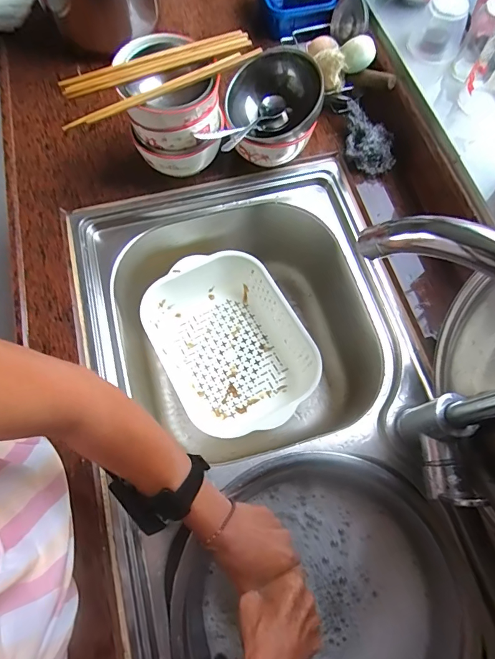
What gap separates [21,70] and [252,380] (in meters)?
0.657

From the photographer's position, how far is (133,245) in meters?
0.628

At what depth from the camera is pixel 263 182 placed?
0.629 metres

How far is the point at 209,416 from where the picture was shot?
0.684m

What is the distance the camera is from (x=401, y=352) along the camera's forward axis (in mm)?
540

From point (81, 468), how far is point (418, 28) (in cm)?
75.4

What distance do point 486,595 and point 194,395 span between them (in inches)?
18.65

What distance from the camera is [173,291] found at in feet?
2.335

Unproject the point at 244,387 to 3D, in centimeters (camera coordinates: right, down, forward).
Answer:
(-0.6, 10.1, 71.0)

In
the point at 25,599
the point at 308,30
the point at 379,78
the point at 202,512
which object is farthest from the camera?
the point at 308,30

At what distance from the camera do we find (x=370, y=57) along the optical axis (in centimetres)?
58.8

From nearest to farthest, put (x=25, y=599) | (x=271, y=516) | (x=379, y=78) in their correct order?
(x=25, y=599) < (x=271, y=516) < (x=379, y=78)

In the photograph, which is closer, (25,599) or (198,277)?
(25,599)

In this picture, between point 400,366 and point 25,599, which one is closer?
point 25,599

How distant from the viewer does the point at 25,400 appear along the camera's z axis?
0.867 ft

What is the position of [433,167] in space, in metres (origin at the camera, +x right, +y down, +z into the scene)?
(0.257, -0.225, 0.559)

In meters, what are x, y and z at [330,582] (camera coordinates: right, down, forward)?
(0.101, 0.311, 0.496)

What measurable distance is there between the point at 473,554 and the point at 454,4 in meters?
0.711

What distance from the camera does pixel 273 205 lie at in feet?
2.094

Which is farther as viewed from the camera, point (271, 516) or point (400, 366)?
point (400, 366)

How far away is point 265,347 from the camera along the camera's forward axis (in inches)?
29.05

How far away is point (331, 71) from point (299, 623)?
2.240 ft

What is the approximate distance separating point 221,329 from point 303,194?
0.278m
